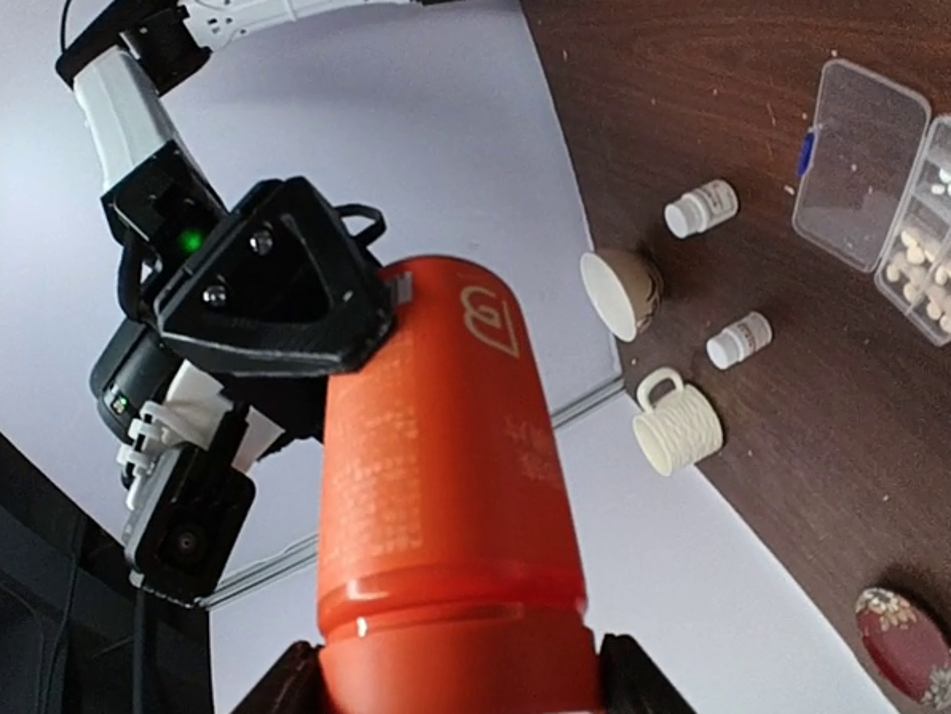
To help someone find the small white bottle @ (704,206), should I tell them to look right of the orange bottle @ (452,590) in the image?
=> yes
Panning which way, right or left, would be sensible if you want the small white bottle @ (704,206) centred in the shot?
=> right
